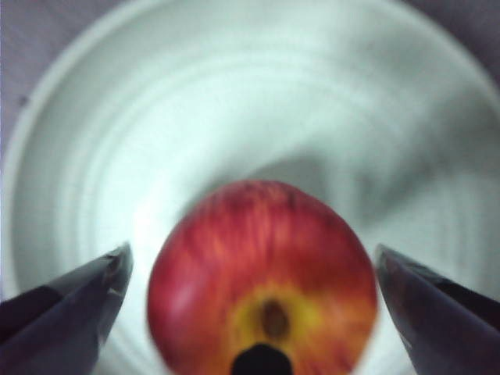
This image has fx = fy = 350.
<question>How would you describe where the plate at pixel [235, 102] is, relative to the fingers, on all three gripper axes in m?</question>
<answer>Left 0.008 meters, up 0.052 meters, forward 0.032 meters</answer>
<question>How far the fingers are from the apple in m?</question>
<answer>Approximately 0.050 meters</answer>
